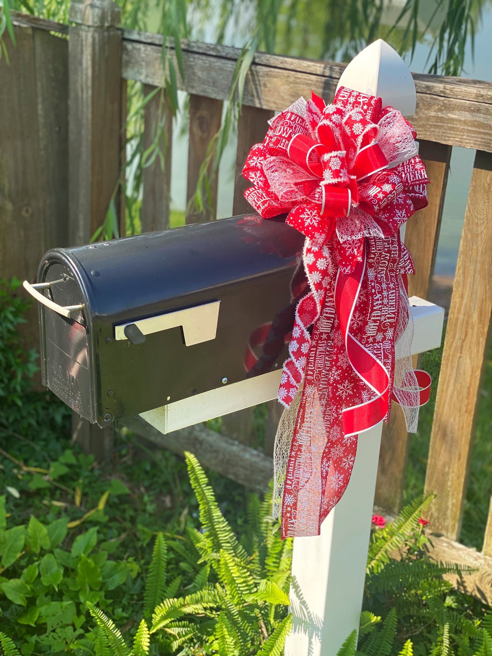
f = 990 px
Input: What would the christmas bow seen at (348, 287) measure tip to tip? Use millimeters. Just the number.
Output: 598
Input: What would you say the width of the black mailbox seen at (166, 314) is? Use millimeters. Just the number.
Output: 217
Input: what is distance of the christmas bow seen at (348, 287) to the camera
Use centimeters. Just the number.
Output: 130.3
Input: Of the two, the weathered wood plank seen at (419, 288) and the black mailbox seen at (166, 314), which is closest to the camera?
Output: black mailbox
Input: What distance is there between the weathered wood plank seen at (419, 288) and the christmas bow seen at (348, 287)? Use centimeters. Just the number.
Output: 65.5
